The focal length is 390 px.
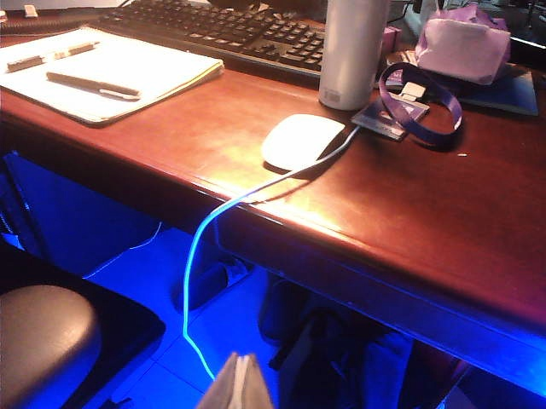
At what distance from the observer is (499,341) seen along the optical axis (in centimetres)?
25.4

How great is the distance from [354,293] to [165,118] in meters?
0.284

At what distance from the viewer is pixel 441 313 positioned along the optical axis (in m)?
0.268

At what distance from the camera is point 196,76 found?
1.691ft

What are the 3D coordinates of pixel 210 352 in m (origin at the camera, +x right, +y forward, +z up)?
(-0.189, 1.050, -0.397)

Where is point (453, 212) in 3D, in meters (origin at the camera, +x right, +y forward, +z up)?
(0.143, 0.322, -0.006)

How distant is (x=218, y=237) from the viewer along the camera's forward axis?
0.359m

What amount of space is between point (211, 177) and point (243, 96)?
0.185m

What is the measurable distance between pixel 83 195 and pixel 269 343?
2.155 feet

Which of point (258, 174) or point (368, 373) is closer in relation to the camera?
point (258, 174)

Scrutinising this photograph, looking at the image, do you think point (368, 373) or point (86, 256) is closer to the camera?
point (368, 373)

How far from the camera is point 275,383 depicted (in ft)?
3.252

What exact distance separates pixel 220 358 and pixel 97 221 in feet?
1.760

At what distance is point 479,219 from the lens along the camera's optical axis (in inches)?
12.45

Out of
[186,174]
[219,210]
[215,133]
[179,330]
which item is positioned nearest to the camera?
[219,210]

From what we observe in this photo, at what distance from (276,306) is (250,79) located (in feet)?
2.426

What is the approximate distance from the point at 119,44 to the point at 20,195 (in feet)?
1.801

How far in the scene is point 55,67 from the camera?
0.520m

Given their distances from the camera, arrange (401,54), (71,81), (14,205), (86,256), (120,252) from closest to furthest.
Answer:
(71,81) → (401,54) → (14,205) → (86,256) → (120,252)

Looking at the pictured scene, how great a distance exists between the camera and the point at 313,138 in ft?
1.268

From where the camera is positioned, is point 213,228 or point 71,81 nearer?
point 213,228

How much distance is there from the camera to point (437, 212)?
321 millimetres

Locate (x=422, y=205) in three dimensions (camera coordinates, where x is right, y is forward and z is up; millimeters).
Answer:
(120, 328, 0)
